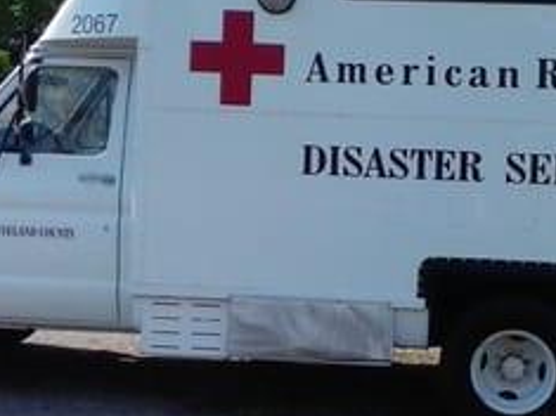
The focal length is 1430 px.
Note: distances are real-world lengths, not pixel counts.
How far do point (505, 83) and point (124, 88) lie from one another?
228 centimetres

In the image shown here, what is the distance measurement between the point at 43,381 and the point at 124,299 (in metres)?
1.36

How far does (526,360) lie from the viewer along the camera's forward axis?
8022mm

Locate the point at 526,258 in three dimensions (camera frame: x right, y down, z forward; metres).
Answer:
(1.36, 0.28, 7.79)

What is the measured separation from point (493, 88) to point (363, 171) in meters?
0.85

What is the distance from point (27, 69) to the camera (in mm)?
8632

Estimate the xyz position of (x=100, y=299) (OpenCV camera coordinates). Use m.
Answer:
(-1.04, 0.53, 8.46)

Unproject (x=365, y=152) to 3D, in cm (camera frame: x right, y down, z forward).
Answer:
(49, -31, 793)

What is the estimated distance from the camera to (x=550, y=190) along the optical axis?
7.75 m

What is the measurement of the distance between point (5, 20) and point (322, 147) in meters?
23.9

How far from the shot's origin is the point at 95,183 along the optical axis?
848cm

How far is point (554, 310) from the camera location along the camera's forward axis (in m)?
7.90

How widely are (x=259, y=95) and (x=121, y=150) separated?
987mm

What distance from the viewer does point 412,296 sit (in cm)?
792

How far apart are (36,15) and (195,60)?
77.9 ft

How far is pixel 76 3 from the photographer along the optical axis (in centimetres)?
843

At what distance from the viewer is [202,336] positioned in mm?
8201

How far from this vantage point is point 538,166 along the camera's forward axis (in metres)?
7.77
